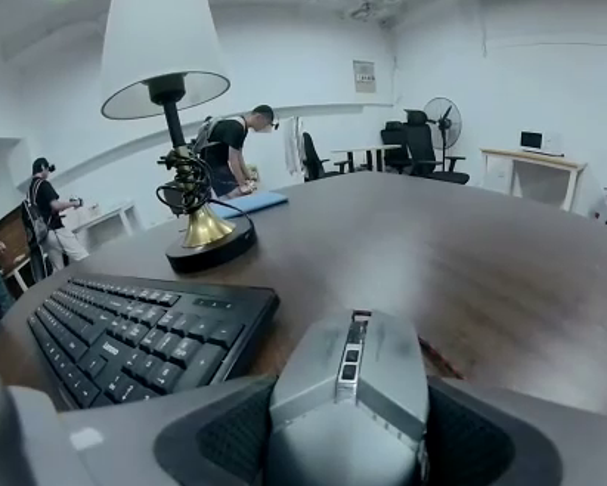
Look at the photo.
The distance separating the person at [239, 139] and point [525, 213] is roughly 229 centimeters.
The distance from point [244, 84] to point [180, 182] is 371 centimeters.
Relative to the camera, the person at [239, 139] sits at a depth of 210 centimeters.
